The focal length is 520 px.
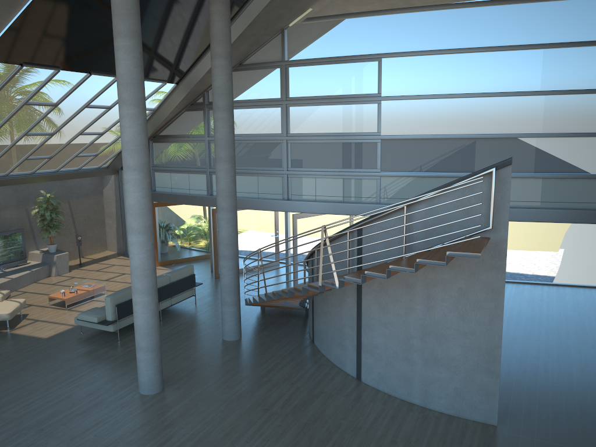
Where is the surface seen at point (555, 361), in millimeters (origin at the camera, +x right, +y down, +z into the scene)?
(4474, 2401, 8967)

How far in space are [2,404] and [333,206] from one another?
793 cm

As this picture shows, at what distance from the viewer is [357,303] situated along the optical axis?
8.19m

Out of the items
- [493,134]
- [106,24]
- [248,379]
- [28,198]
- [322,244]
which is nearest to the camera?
[322,244]

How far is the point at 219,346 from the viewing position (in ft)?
32.3

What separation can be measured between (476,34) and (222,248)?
285 inches

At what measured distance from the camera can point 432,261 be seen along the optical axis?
589cm

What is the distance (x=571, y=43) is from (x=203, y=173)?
31.5 ft

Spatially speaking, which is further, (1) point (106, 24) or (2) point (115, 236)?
(2) point (115, 236)

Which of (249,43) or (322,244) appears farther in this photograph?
(249,43)

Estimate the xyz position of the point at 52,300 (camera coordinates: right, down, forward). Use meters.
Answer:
(-5.89, 1.83, 12.37)

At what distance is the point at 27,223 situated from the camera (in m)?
15.3

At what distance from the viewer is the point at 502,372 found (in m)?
8.58

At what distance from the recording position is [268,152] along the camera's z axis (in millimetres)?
13585

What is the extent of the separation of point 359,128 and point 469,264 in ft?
20.7

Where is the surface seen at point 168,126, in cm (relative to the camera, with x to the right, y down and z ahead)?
(-383, -288, 1526)

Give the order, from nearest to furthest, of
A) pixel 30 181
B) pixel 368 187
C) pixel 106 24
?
pixel 106 24 < pixel 368 187 < pixel 30 181

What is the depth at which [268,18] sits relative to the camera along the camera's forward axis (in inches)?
468

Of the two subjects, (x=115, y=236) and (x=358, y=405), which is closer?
(x=358, y=405)

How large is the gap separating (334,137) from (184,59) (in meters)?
3.94

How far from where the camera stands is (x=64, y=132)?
12.5 meters

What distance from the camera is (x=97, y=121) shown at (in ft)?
41.9

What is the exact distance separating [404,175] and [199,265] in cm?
711
